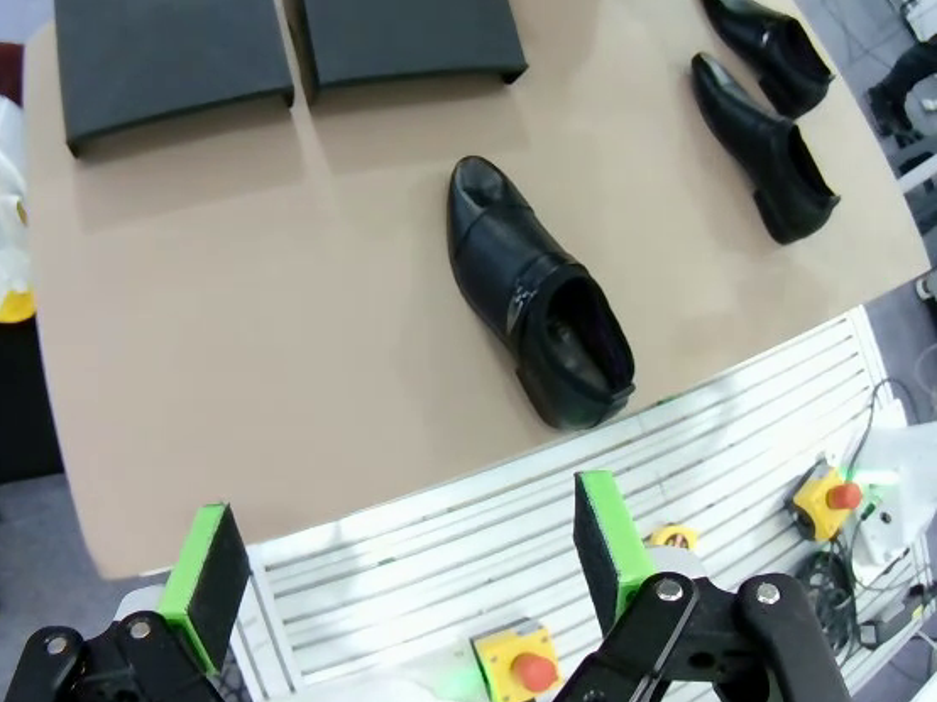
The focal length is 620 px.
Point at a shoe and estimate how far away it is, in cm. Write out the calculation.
Pixel: (533, 293)
Edge pixels: (485, 320), (577, 262)
Apparent size = √((577 - 485)² + (320 - 262)²) = 109 px
Real size ≈ 9.4 cm
Distance = focal length · real size / apparent size = 620 · 9.4 / 109 = 53.5 cm
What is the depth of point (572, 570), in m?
0.653
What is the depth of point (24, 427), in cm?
90.9
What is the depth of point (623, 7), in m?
0.718
